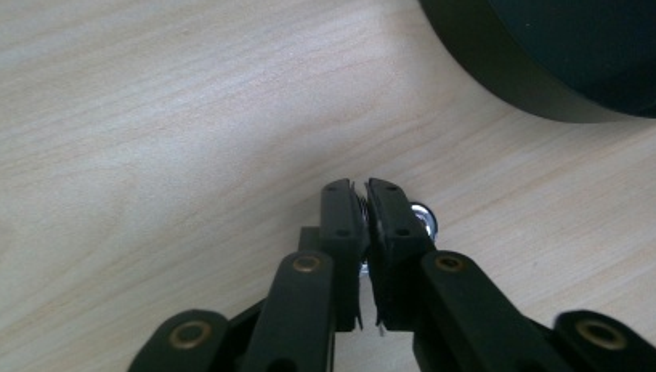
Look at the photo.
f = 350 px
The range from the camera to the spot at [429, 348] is three inches.
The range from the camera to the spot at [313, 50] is five inches.
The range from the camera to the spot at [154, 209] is five inches.
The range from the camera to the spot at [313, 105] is five inches.
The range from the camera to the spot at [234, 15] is four inches.
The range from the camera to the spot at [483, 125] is five inches.
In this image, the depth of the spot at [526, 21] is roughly five inches.
